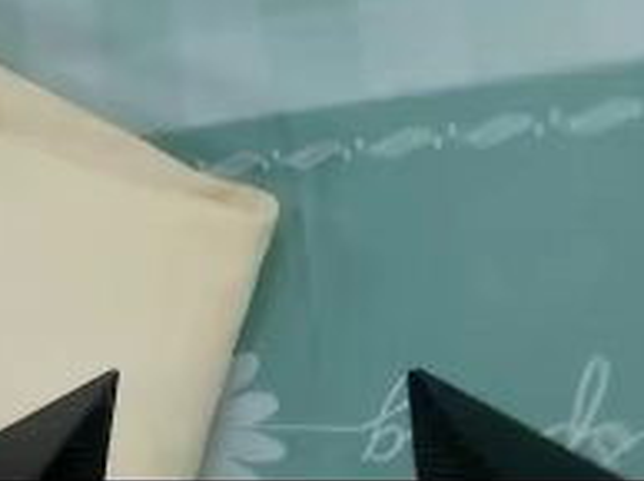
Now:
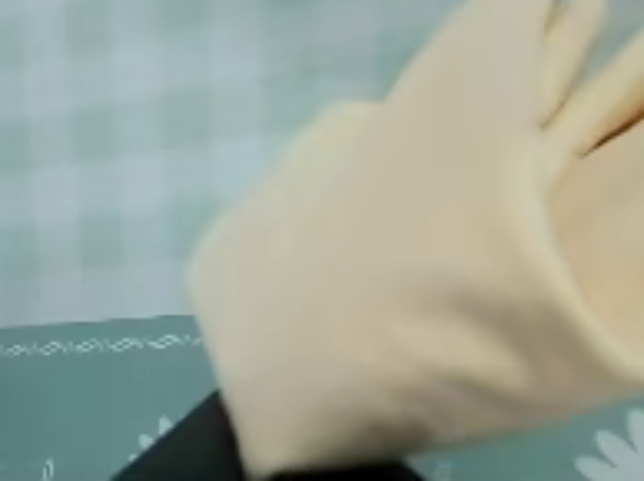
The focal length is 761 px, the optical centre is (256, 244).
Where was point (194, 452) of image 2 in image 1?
on the gripper
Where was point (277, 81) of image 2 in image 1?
out of view
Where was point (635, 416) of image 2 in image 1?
out of view
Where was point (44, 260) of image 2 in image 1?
out of view
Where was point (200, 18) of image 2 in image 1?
out of view
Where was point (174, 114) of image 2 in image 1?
out of view
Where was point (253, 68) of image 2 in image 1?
out of view
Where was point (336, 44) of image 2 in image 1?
out of view
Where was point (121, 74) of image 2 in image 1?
out of view
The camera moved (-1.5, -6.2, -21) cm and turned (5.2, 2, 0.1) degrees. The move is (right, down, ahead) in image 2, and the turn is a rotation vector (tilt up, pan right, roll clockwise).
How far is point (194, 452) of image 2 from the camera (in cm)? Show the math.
In image 1: it moves with the camera, so can't triangulate
Depth: about 14.4 cm
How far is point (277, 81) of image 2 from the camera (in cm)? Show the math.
In image 1: out of view, so can't triangulate
Depth: about 52.0 cm
